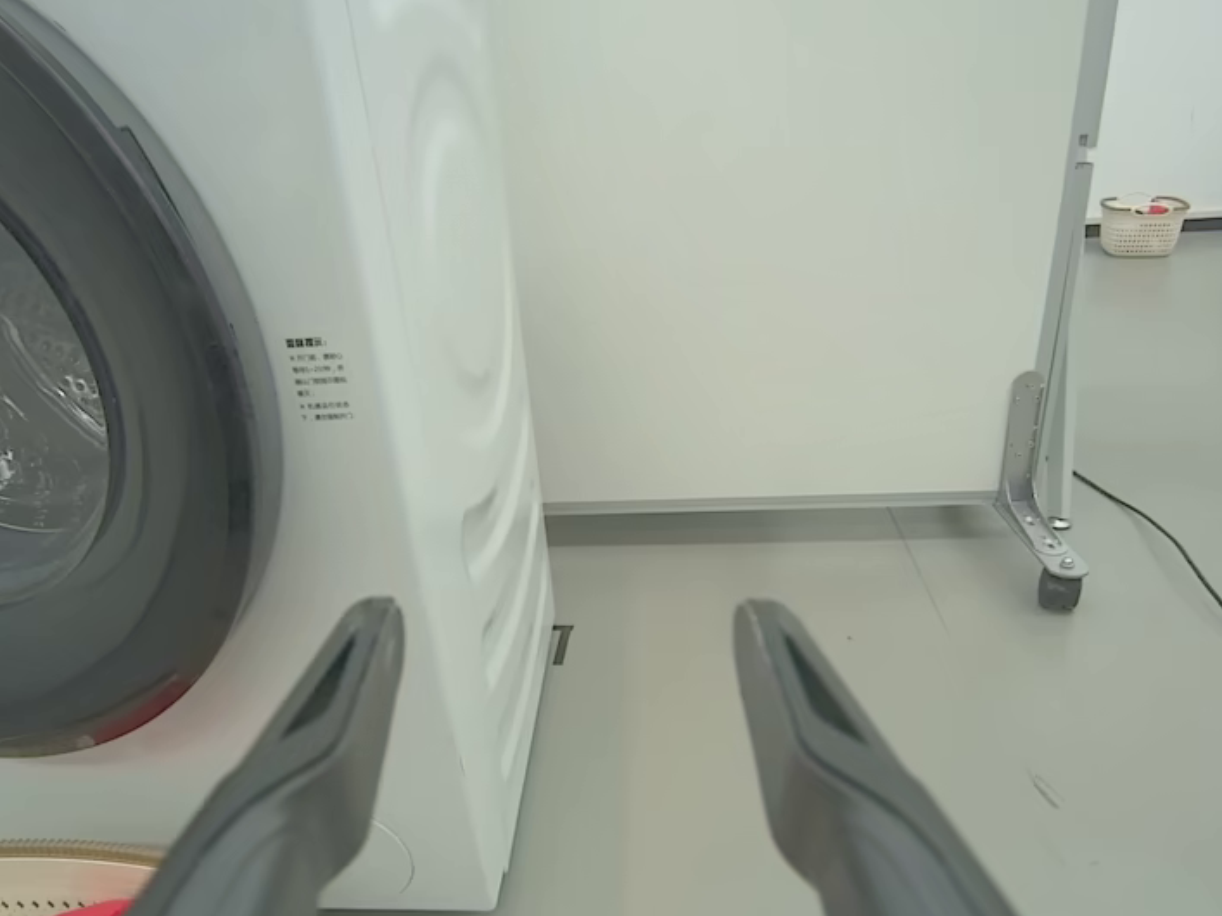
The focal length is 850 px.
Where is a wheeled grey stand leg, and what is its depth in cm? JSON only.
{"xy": [1024, 424], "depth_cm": 93.2}
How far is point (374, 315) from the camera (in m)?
0.405
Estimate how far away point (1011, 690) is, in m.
0.796
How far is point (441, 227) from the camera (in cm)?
52.4
